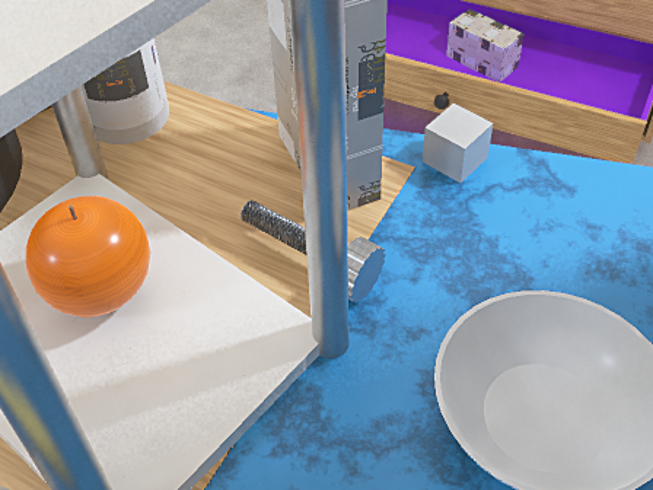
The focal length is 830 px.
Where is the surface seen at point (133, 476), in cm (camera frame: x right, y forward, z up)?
(-10.2, 44.2, -12.2)

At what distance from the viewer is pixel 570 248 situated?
551mm

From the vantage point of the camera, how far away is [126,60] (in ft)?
1.88

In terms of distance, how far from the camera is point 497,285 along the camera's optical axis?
1.751 ft

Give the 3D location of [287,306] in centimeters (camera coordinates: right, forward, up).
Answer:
(-2.4, 51.0, -3.8)

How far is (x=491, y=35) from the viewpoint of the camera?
1489 mm

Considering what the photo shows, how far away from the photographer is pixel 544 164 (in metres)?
0.60

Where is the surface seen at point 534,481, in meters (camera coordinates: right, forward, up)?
(0.106, 0.438, -0.121)

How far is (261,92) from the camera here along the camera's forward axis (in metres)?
1.72

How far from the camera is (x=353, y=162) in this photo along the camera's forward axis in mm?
542

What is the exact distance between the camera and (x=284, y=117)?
59.2 cm

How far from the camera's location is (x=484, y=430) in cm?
46.4
